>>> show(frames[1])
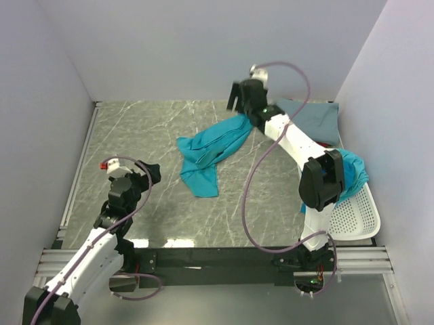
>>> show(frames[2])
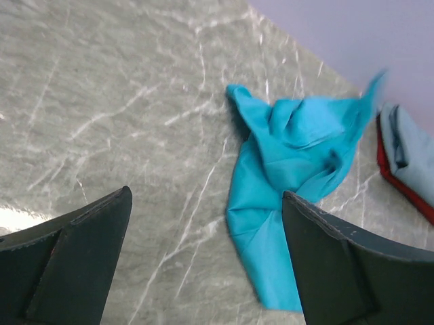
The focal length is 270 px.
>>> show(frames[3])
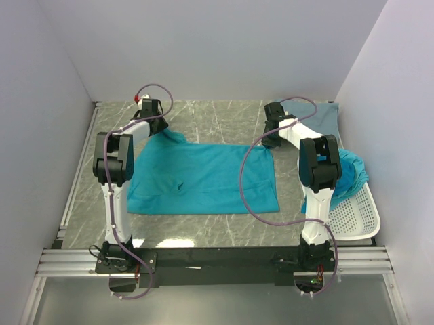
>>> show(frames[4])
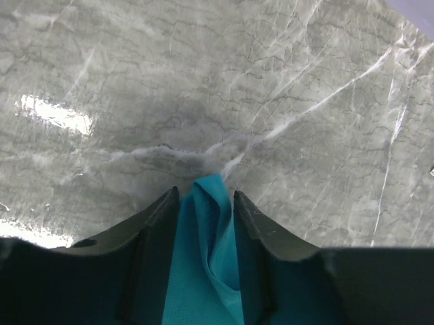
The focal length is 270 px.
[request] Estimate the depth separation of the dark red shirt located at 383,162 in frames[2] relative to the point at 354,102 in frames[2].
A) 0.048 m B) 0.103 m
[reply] B
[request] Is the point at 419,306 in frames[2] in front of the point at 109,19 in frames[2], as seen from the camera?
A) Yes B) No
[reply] A
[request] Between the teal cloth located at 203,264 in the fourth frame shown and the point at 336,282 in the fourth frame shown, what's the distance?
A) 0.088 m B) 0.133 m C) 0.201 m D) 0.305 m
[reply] B
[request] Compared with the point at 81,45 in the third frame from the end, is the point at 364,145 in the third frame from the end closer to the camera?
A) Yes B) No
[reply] B
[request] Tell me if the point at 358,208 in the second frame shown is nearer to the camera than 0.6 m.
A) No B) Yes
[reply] B
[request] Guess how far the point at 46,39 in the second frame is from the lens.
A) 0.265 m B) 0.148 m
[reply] A
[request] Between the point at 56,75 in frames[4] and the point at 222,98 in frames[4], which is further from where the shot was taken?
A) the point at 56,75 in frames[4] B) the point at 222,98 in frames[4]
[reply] B
